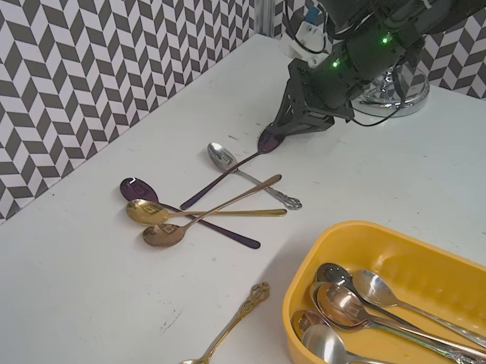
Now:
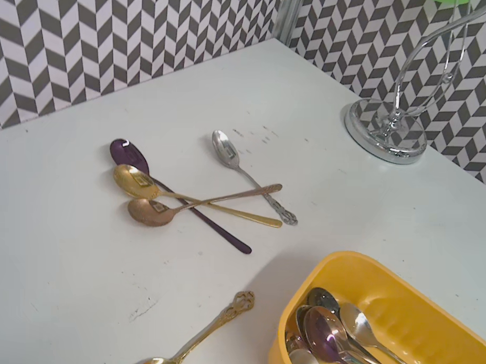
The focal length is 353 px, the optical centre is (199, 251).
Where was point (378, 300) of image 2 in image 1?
[389, 260]
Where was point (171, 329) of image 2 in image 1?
[197, 332]
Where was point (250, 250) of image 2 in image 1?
[259, 245]
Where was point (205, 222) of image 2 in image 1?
[214, 230]
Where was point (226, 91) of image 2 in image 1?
[218, 100]
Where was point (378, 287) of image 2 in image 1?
[386, 248]
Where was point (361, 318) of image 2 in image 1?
[377, 281]
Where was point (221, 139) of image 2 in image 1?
[216, 149]
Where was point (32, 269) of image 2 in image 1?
[75, 309]
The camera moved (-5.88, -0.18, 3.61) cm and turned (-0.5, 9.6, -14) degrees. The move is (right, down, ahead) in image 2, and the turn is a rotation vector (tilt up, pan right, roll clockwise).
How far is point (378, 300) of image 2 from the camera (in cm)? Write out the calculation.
In image 1: (389, 260)
Lens distortion: small
Without the rotation = (389, 260) rotated by (0.5, -9.6, 14) degrees = (312, 292)
Shift in x = 312 - 378 = -66 px
Pixels from centre = 312 - 199 = 113 px
Depth = (focal length * move right - pixels from centre * move ahead) / shift = (353 * (-5.88) - 113 * 3.61) / (-66) = (-2075.64 - 407.93) / (-66) = -2483.57 / (-66) = 37.6 cm
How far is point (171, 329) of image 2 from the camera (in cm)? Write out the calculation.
In image 1: (197, 332)
Lens distortion: small, but non-square pixels can throw off triangulation
Depth by eye: about 34.5 cm
